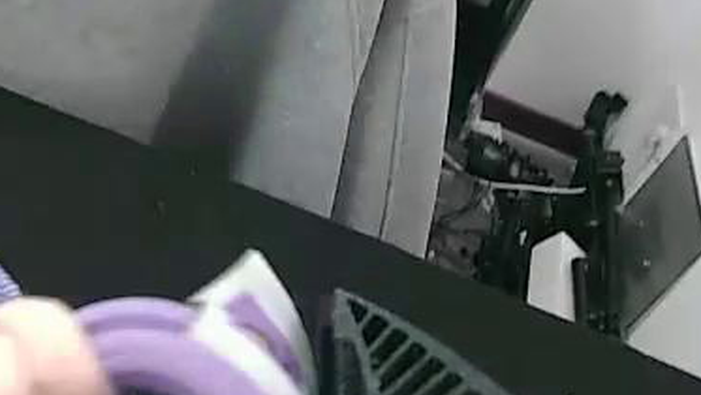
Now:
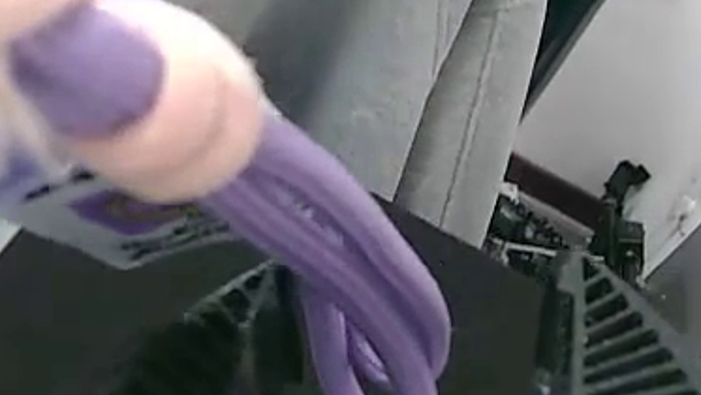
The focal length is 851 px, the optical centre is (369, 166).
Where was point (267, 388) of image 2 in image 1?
on the gripper
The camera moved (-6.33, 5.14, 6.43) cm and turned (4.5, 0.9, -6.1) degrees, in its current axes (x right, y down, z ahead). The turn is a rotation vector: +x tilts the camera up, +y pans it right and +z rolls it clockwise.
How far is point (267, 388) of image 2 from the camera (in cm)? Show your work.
In image 1: it moves with the camera, so can't triangulate
Estimated depth: about 11.9 cm
